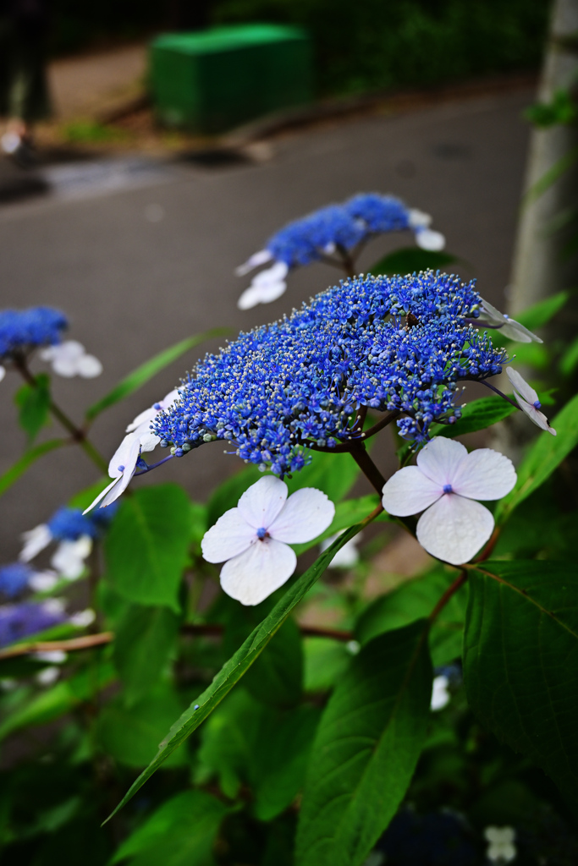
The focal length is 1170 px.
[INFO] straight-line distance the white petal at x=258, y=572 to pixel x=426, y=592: 0.16 metres
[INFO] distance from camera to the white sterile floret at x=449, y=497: 0.31 metres
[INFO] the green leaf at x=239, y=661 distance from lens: 0.30 metres
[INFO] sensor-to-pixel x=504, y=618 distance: 0.35 metres
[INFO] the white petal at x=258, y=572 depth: 0.31 metres
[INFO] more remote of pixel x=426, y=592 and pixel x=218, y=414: Pixel x=426, y=592
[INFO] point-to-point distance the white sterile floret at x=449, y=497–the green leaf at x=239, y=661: 0.07 metres
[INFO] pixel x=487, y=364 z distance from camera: 0.33 metres
